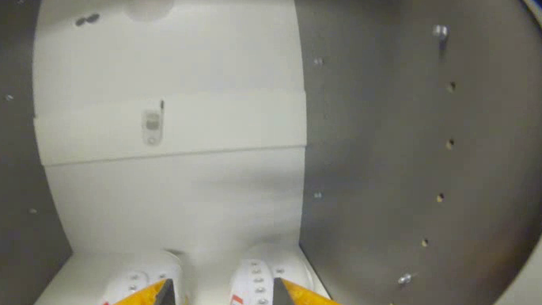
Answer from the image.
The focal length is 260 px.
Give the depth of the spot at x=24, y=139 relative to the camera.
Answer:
The range from the camera to the spot at x=24, y=139 is 20.4 cm.
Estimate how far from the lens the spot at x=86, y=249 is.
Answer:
Seen from the camera, the spot at x=86, y=249 lies at a depth of 27.9 cm.
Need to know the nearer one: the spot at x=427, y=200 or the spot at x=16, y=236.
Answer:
Looking at the spot at x=427, y=200 and the spot at x=16, y=236, what sits nearer the lens is the spot at x=427, y=200.
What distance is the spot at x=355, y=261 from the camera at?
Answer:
In this image, the depth of the spot at x=355, y=261 is roughly 19.4 cm.
